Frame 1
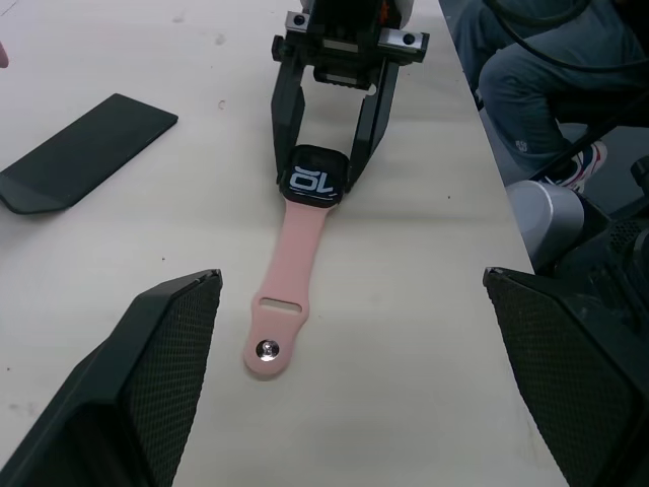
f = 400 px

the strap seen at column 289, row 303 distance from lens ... 7.5 inches
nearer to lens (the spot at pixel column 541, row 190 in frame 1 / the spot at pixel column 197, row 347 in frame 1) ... The spot at pixel column 197, row 347 in frame 1
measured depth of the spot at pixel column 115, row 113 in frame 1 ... 11.0 inches
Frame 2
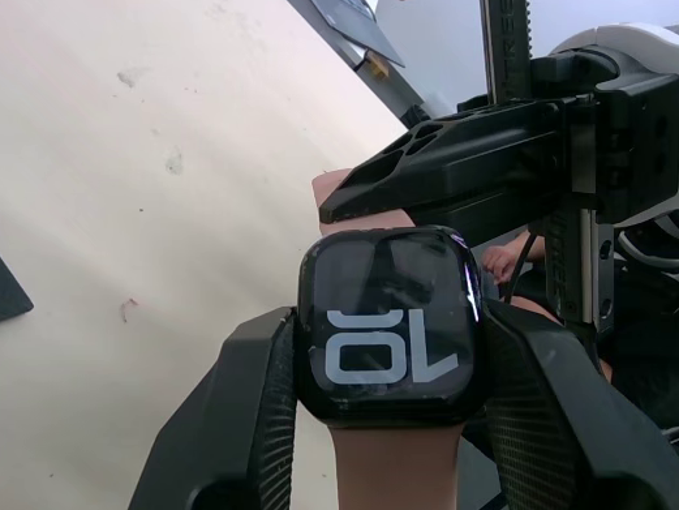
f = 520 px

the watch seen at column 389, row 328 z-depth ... 3.6 inches
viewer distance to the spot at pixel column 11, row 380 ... 6.0 inches
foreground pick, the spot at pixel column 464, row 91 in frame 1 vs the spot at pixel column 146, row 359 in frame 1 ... The spot at pixel column 146, row 359 in frame 1
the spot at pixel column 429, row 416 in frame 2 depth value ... 3.3 inches
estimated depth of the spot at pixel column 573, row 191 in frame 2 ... 5.8 inches
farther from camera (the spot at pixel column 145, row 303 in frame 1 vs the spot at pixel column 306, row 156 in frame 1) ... The spot at pixel column 306, row 156 in frame 1
